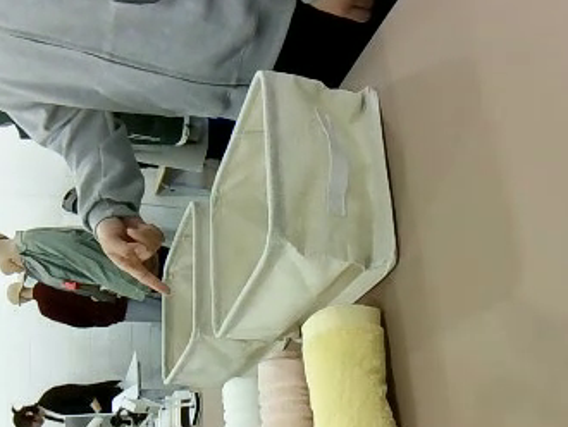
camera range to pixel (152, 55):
79.6cm
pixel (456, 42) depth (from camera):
53.4cm
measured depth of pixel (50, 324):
499.8cm
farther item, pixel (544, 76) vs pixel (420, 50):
pixel (420, 50)
